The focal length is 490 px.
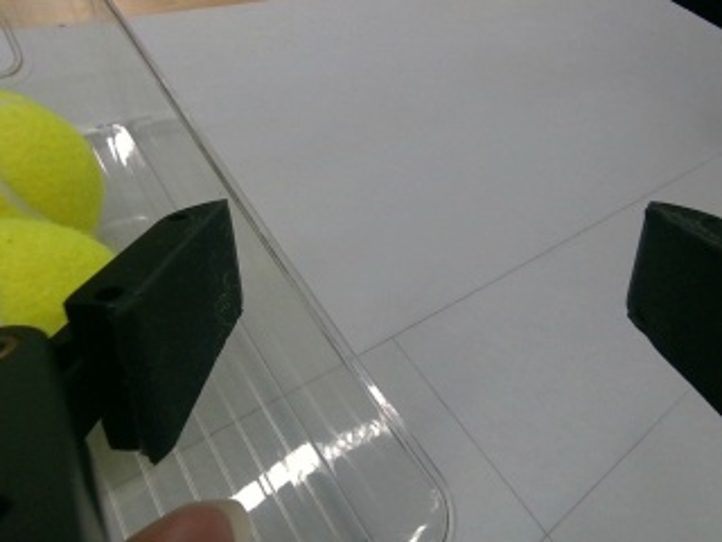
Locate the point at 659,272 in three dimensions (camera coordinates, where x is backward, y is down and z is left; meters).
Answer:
(-0.086, 0.000, -0.055)

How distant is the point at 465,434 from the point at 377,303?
0.217ft

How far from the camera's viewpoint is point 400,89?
33.2 centimetres

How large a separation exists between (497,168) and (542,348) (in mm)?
124

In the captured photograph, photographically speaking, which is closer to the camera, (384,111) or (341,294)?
(341,294)

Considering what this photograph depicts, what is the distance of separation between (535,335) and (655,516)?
0.265 ft

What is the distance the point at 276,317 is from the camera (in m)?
0.203

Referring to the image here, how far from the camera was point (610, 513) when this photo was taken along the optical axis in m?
0.167

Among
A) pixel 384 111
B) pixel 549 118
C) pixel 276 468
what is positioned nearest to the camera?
pixel 276 468

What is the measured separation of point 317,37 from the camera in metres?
0.364

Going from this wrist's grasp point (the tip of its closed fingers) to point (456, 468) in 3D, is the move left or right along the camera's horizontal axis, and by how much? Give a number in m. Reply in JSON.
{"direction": "right", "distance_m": 0.020}

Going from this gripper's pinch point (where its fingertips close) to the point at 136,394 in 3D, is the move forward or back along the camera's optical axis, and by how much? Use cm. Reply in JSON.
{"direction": "back", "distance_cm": 3.5}

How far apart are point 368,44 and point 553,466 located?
0.316 m

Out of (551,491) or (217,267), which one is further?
(551,491)

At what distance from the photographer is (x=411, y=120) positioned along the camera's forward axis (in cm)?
30.8

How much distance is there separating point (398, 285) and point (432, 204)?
61mm

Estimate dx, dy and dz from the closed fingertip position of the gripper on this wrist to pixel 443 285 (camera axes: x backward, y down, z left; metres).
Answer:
(-0.118, 0.011, -0.024)

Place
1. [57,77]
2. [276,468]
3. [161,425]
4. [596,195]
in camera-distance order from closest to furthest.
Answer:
[161,425], [276,468], [57,77], [596,195]

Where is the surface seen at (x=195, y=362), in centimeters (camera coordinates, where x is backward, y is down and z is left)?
(-8.6, 1.6, 2.8)

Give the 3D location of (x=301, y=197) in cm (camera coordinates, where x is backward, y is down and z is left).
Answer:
(-25.0, -3.7, 2.9)

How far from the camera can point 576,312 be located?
22.5 cm

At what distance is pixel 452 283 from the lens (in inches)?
8.91

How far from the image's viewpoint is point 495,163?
0.956ft

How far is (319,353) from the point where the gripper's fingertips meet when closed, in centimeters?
10.0

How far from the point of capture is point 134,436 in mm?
75

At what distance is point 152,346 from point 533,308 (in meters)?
0.187
